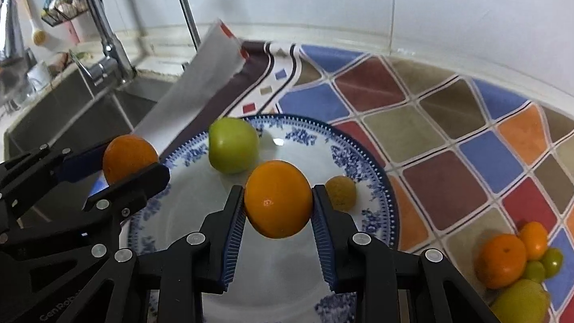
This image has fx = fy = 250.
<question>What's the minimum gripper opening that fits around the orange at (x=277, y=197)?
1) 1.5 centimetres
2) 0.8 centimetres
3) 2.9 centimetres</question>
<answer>3) 2.9 centimetres</answer>
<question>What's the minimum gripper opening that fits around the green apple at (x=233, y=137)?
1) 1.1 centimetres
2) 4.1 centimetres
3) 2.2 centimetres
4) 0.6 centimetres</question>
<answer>2) 4.1 centimetres</answer>
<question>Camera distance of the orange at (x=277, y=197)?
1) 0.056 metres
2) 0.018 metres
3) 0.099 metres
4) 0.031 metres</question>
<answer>3) 0.099 metres</answer>
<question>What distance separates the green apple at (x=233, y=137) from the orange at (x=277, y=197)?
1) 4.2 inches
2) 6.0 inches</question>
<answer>1) 4.2 inches</answer>
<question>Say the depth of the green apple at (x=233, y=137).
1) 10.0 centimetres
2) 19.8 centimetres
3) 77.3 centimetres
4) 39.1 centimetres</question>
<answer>2) 19.8 centimetres</answer>
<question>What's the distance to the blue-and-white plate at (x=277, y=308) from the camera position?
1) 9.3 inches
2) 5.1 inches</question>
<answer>2) 5.1 inches</answer>
